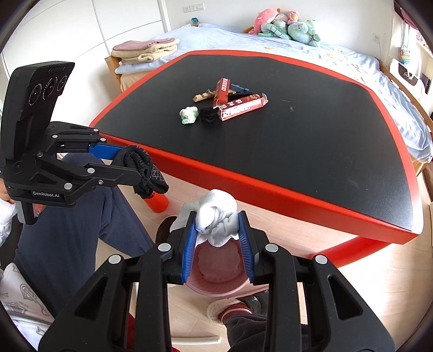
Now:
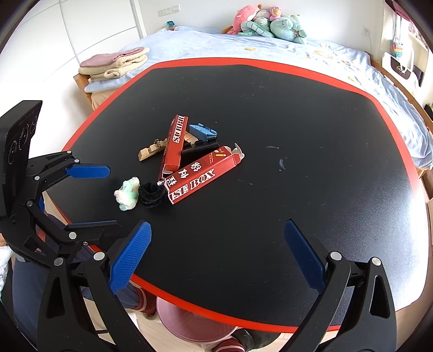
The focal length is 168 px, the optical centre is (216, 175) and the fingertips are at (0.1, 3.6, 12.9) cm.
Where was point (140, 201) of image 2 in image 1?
[201, 115]
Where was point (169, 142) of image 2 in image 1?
[219, 90]
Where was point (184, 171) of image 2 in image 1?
[231, 103]
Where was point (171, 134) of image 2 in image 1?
[220, 87]
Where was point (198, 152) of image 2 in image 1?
[239, 95]
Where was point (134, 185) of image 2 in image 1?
[194, 109]
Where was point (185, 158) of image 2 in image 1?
[230, 98]
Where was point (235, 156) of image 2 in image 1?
[262, 100]
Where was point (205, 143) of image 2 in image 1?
[243, 93]
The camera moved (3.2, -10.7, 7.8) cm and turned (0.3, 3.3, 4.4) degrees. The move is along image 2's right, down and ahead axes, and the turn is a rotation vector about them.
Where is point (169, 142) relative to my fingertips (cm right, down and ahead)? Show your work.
Match in image 1: (219, 90)
Lens distortion: too large to triangulate
Depth by eye ≈ 18.2 cm
Right of the camera ≈ -5.3 cm
Down from the camera ≈ -3.8 cm
From the fingertips = (right, down, depth) - fingertips = (-5.3, -3.8, 18.2) - (0.1, 3.6, 12.9) = (-5.4, -7.4, 5.3) cm
Between the fingers? no
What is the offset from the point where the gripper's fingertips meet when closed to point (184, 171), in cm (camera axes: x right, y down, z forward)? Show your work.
Match in image 1: (231, 103)
Lens distortion: too large to triangulate
Depth by eye ≈ 16.2 cm
Right of the camera = (x - centre x) × depth / focal length = (184 - 216) × 16.2 / 168 = -3.1 cm
Down from the camera = (y - centre y) × depth / focal length = (171 - 175) × 16.2 / 168 = -0.4 cm
From the fingertips = (right, down, depth) - fingertips = (-3.1, -0.4, 16.2) - (0.1, 3.6, 12.9) = (-3.2, -4.0, 3.3) cm
Between the fingers? no
